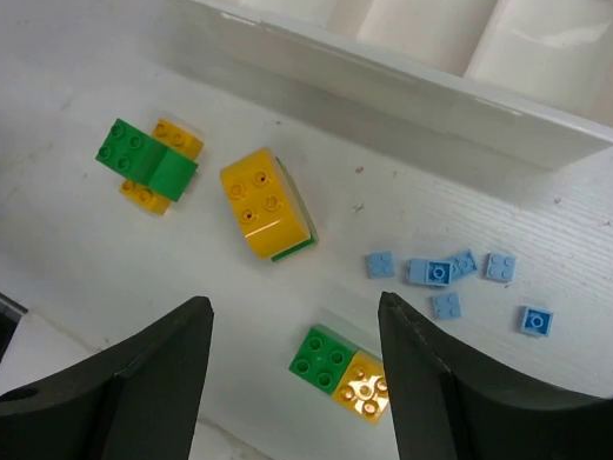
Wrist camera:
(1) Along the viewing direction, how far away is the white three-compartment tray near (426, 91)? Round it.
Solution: 25 cm.
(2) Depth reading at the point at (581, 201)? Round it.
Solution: I'd estimate 29 cm.
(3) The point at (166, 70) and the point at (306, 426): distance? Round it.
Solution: Roughly 29 cm in a straight line.
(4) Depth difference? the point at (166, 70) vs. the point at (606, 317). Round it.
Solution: Roughly 9 cm farther from the camera.
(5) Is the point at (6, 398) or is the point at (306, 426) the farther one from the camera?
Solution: The point at (306, 426) is further.
